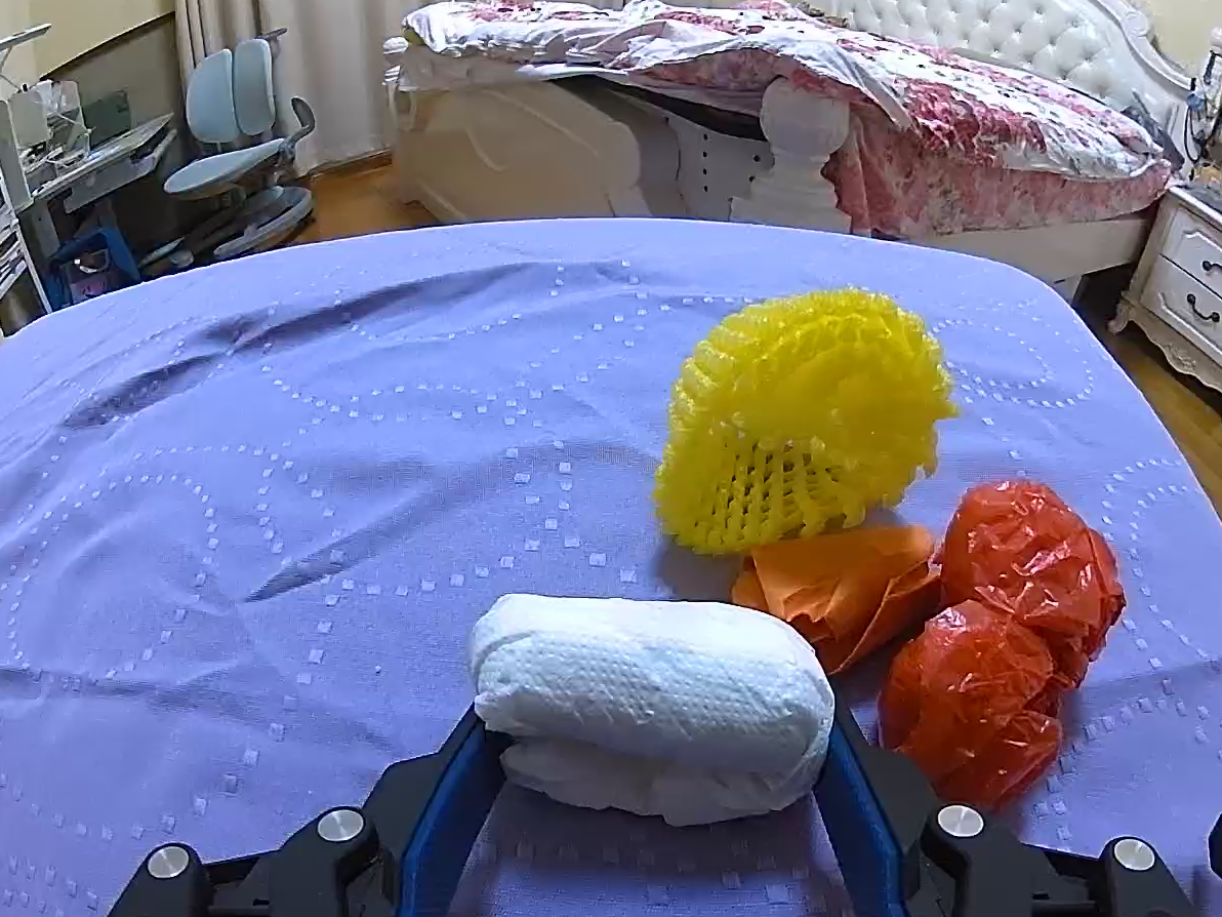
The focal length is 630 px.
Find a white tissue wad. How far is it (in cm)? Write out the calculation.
Position in the image: (683, 714)
Edges: (475, 703), (831, 720)
Apparent span = √((831 - 475)² + (720 - 703)²) = 356 px
Real span ≈ 5.8 cm
Distance from the camera = focal length · real span / apparent span = 630 · 5.8 / 356 = 10.3 cm
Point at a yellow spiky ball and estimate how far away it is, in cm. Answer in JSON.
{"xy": [808, 408], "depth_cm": 12.2}
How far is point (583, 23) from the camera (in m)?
0.74
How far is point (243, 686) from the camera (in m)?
0.13
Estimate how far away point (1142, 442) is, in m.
0.19
